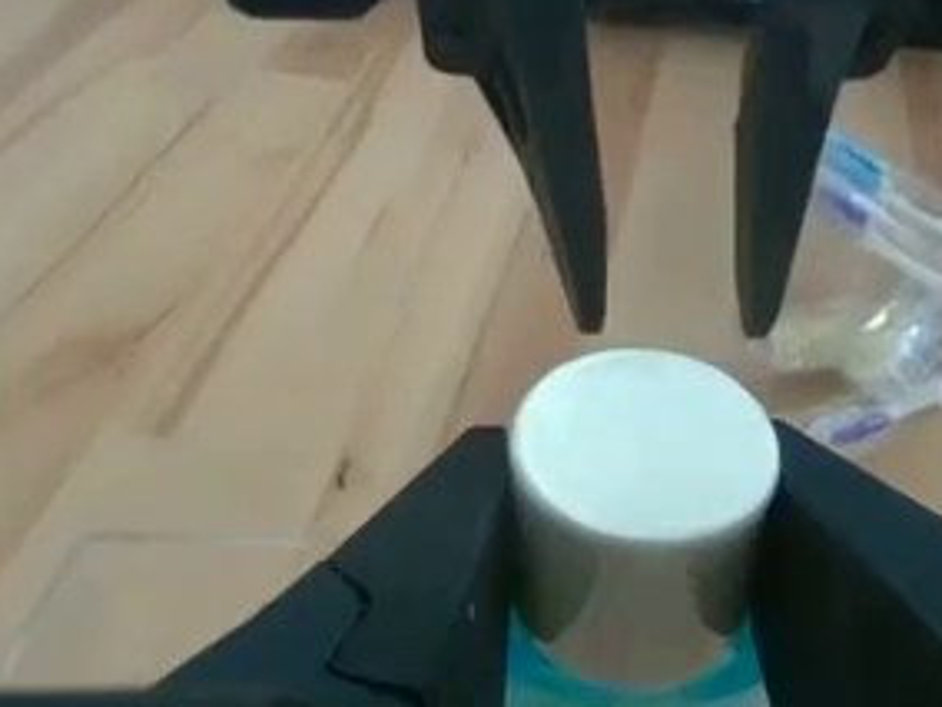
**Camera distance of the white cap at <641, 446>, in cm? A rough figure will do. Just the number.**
9

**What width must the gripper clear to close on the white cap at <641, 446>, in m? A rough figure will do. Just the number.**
0.02

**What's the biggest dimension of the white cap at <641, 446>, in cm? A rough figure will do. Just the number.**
3

